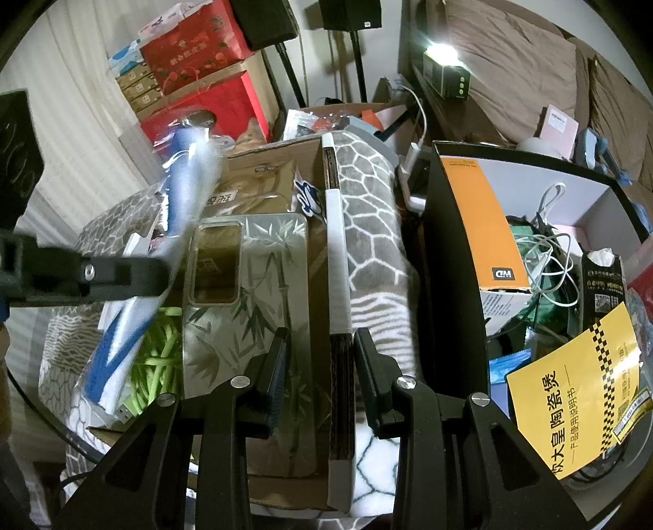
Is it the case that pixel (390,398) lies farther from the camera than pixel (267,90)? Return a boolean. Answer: false
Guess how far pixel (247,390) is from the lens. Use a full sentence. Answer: The depth of pixel (247,390) is 7.1 cm.
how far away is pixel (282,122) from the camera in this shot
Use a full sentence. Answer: The z-distance from the camera to pixel (282,122) is 72.7 cm.
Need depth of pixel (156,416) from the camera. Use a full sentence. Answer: From the viewpoint of this photo, pixel (156,416) is 5.3 cm away.
